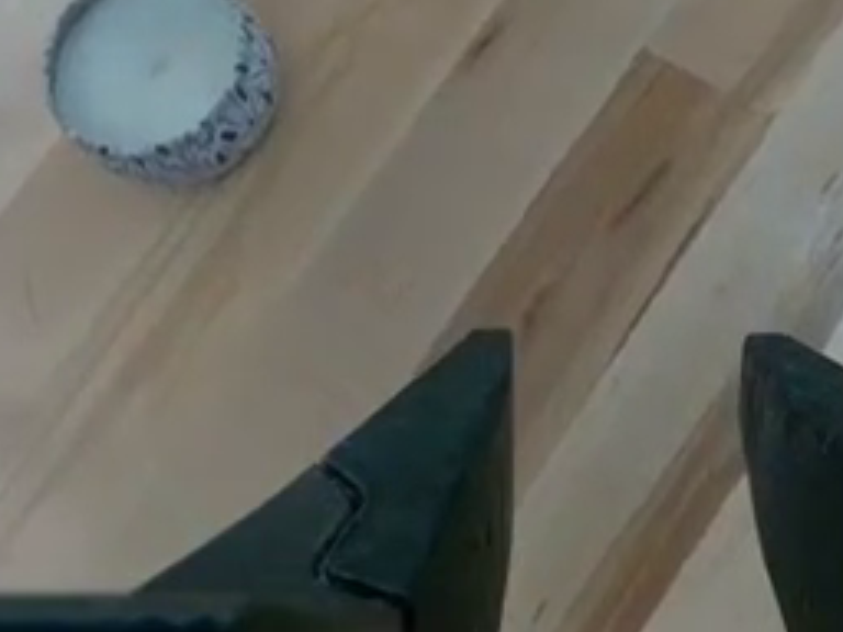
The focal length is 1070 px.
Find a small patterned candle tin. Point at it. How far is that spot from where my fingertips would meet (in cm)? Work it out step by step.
Where the fingertips would meet: at (629, 399), depth ≈ 11.0 cm
Small patterned candle tin: at (163, 51), depth ≈ 29.6 cm
Ahead = object depth - fingertip depth = 29.6 - 11.0 = 18.6 cm
Right of the fingertips ≈ -11.2 cm
Down from the fingertips ≈ -6.4 cm
Straight-line distance = √(ahead² + right² + down²) = √(18.6² + (-11.2)² + (-6.4)²) = 22.6 cm
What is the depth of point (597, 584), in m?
0.275
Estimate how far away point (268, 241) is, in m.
0.311
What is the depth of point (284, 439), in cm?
29.5
